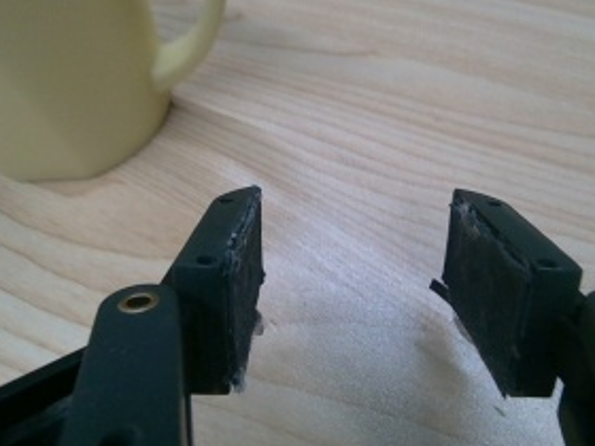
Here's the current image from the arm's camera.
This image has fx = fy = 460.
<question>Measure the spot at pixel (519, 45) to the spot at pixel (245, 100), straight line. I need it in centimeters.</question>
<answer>~10.7 centimeters.</answer>
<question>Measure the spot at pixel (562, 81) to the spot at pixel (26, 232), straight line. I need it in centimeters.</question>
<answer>~18.9 centimeters.</answer>
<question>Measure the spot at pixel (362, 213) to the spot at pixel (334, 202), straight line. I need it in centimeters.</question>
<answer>~0.9 centimeters.</answer>
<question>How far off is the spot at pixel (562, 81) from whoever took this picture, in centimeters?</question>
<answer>~15.9 centimeters.</answer>
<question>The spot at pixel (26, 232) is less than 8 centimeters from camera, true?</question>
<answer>No.</answer>
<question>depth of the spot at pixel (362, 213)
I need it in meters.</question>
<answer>~0.139 meters.</answer>
